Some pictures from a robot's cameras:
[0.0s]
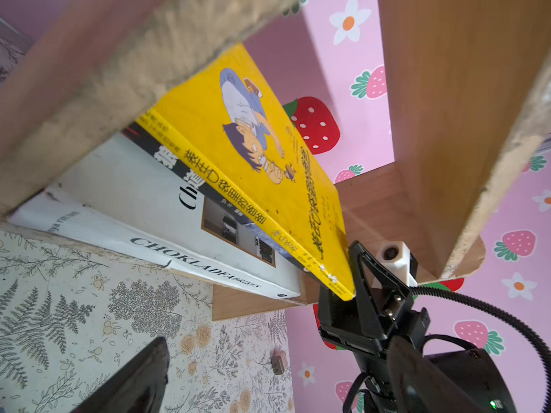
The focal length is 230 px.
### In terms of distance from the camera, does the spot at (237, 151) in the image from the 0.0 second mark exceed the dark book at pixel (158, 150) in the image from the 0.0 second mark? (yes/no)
yes

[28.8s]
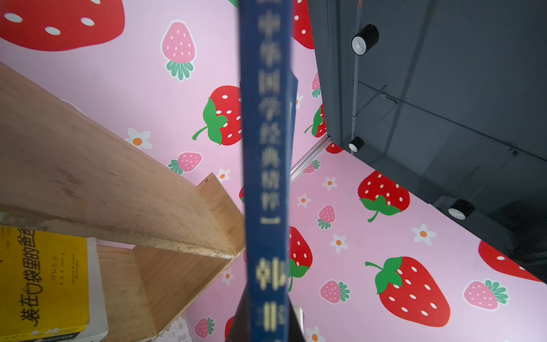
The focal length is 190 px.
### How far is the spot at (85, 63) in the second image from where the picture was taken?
325 mm

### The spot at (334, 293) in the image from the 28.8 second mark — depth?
653 mm

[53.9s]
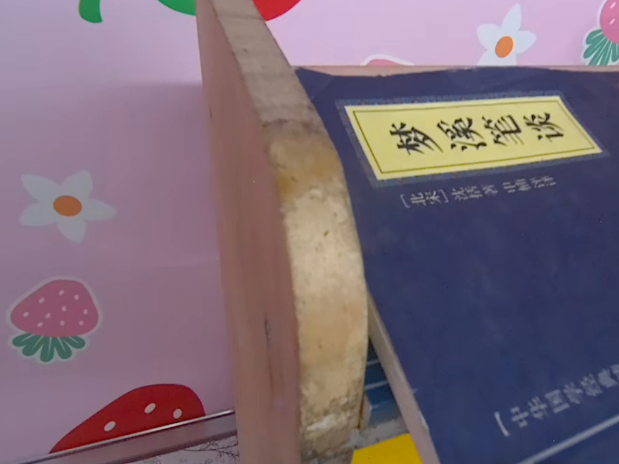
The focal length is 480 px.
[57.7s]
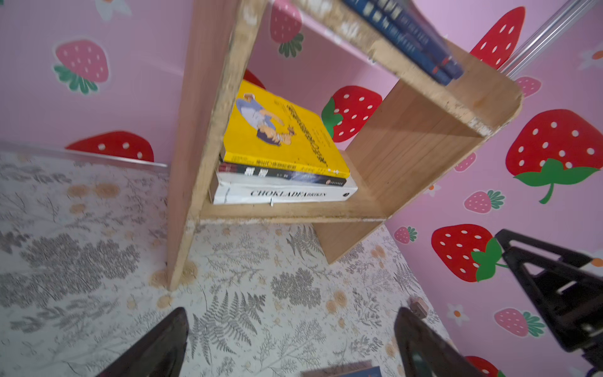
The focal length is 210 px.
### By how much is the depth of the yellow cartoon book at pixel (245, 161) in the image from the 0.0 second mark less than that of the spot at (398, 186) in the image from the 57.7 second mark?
297 mm

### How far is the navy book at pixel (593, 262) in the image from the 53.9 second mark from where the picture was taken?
127 mm

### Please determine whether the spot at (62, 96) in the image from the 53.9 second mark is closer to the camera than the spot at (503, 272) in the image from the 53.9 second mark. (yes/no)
no

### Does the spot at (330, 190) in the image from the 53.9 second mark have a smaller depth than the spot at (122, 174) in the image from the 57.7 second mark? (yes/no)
yes

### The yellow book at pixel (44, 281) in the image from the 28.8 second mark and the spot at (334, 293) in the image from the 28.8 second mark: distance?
703 mm

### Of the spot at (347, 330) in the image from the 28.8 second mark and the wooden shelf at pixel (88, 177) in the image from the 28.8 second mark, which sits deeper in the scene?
the spot at (347, 330) in the image from the 28.8 second mark

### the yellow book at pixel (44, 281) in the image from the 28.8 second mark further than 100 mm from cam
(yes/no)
yes

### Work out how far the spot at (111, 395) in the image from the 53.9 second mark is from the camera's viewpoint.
559 mm

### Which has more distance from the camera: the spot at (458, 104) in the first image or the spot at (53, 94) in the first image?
the spot at (458, 104) in the first image

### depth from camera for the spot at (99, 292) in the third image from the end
305 mm

